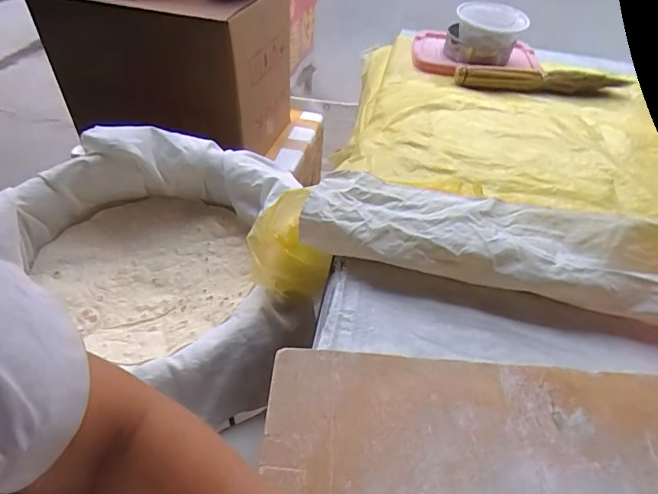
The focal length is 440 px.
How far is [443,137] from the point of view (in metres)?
0.67

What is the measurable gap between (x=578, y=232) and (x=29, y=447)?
541mm

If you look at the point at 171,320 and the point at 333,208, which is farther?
the point at 171,320

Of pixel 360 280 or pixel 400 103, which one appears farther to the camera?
pixel 400 103

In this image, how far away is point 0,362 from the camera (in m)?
0.18

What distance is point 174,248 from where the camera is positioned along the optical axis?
706 millimetres

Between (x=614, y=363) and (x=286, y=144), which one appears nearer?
(x=614, y=363)

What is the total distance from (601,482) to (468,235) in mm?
257

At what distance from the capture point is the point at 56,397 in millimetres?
203

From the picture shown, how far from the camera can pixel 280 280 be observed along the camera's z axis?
1.927 feet

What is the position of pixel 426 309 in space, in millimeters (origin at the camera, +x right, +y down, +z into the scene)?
(109, 69, 493)

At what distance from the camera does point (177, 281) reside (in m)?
0.68

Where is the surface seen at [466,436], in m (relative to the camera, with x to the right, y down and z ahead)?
(0.118, 0.162, 0.380)

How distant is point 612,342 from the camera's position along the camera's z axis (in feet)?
1.55

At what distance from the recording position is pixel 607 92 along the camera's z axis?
2.851ft

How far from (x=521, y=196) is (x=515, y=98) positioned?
0.30 m

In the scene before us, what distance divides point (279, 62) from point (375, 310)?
0.85 meters

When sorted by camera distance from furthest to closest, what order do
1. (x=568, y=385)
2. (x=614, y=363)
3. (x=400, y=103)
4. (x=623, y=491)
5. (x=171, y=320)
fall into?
1. (x=400, y=103)
2. (x=171, y=320)
3. (x=614, y=363)
4. (x=568, y=385)
5. (x=623, y=491)

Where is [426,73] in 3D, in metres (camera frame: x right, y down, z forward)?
(0.200, -0.359, 0.915)

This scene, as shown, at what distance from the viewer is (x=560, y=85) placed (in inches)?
34.12

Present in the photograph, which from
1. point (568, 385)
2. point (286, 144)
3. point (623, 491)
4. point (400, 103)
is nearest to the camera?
point (623, 491)

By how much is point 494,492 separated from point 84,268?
608 millimetres

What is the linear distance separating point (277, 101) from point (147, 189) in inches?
20.93
